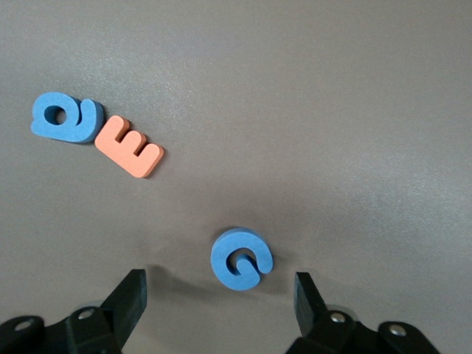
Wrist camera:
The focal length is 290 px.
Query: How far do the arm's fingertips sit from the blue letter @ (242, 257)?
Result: Around 1.0 inches to the blue letter @ (242, 257).
